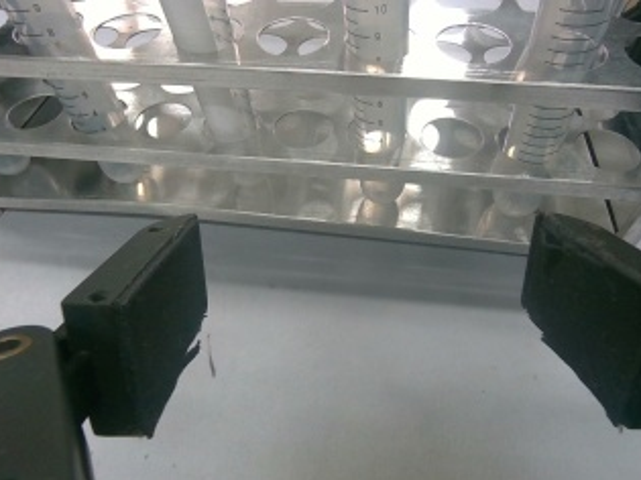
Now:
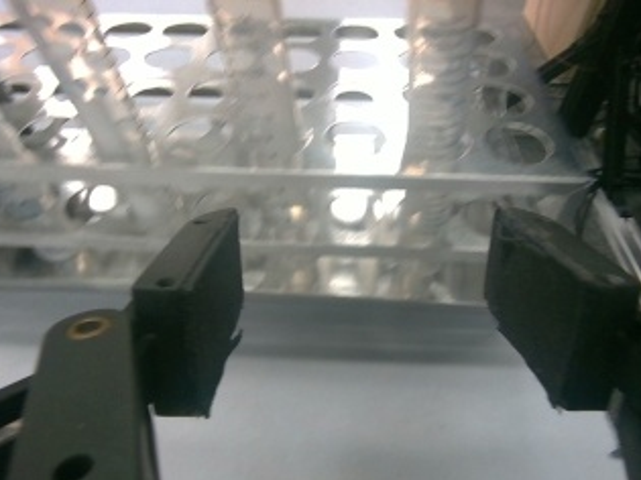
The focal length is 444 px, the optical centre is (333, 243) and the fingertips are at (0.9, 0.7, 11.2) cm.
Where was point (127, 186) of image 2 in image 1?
[203, 91]
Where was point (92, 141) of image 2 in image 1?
[173, 37]
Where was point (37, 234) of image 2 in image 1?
[105, 149]
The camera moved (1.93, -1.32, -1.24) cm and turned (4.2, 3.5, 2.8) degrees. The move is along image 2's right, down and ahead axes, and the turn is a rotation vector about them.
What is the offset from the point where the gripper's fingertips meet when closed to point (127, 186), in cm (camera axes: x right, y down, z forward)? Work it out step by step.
Match in image 1: (203, 91)
Lens distortion: small
With the camera's turn undone = (203, 91) rotated by (-4.2, -3.5, -2.8) degrees = (170, 131)
Shift in y = 131 − 186 = -55 px
Pixels from centre = 131 − 243 = -112 px
Depth = (focal length × move down − pixels from centre × move ahead) ÷ shift = (444 × (-1.32) − (-112) × (-1.24)) ÷ (-55) = (-586.08 − 138.88) ÷ (-55) = -724.96 ÷ (-55) = 13.2 cm
Right of the camera = (x − centre x) × depth ÷ focal length = (127 − 333) × 13.2 ÷ 444 = -6.1 cm
Down from the camera = (y − centre y) × depth ÷ focal length = (186 − 243) × 13.2 ÷ 444 = -1.7 cm
Offset = (right, down, depth) − fingertips = (-6.1, -1.7, 13.2) − (0.9, 0.7, 11.2) = (-7.0, -2.4, 2.0) cm
Between the fingers? no
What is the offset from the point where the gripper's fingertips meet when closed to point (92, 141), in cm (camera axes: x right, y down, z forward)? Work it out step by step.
Match in image 1: (173, 37)
Lens distortion: small
With the camera's turn undone = (173, 37) rotated by (-4.2, -3.5, -2.8) degrees = (138, 79)
Shift in y = 79 − 141 = -62 px
Pixels from centre = 79 − 243 = -164 px
Depth = (focal length × move down − pixels from centre × move ahead) ÷ shift = (444 × (-1.32) − (-164) × (-1.24)) ÷ (-62) = (-586.08 − 203.36) ÷ (-62) = -789.44 ÷ (-62) = 12.7 cm
Right of the camera = (x − centre x) × depth ÷ focal length = (92 − 333) × 12.7 ÷ 444 = -6.9 cm
Down from the camera = (y − centre y) × depth ÷ focal length = (141 − 243) × 12.7 ÷ 444 = -2.9 cm
Offset = (right, down, depth) − fingertips = (-6.9, -2.9, 12.7) − (0.9, 0.7, 11.2) = (-7.8, -3.6, 1.5) cm
Between the fingers? no
